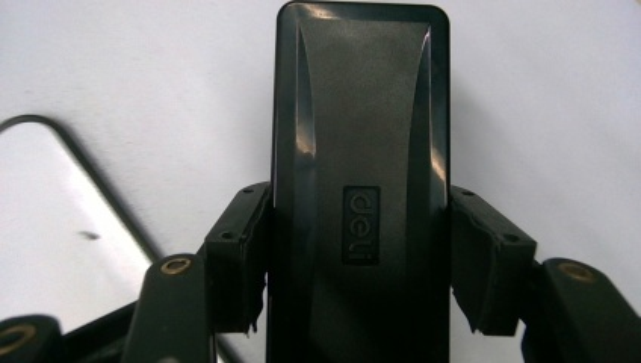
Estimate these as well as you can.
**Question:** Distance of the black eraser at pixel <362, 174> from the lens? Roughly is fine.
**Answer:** About 8 cm.

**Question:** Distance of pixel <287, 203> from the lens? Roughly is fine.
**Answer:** About 8 cm.

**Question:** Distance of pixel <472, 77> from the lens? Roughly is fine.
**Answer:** About 15 cm.

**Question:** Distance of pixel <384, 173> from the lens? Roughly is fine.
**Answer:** About 8 cm.

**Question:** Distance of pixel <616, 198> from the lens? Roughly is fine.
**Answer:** About 14 cm.

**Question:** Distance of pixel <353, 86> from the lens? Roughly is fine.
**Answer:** About 8 cm.

